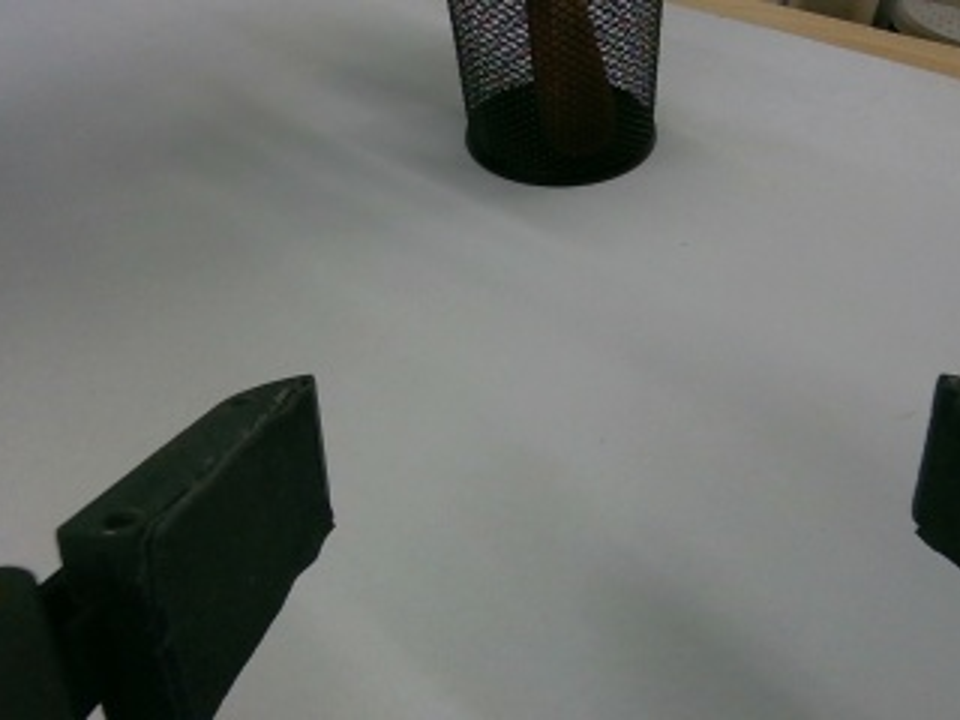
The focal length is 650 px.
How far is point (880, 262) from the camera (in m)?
0.227
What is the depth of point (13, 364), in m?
0.202
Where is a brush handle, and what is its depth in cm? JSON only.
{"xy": [571, 79], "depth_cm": 23.4}
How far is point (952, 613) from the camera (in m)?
0.145
